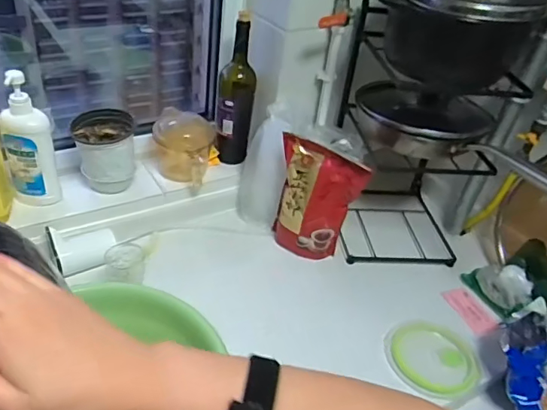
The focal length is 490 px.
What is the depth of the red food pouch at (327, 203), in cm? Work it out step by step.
Edge pixels: (332, 144), (287, 250)
Physical span ≈ 22.5 cm
Span in pixels = √((332 - 287)² + (250 - 144)²) = 115 px
Distance = focal length · physical span / span in pixels = 490 · 22.5 / 115 = 95.9 cm
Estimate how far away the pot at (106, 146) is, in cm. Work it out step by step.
Edge pixels: (104, 108), (104, 194)
Physical span ≈ 16.7 cm
Span in pixels = 194 - 108 = 86 px
Distance = focal length · physical span / span in pixels = 490 · 16.7 / 86 = 95.2 cm
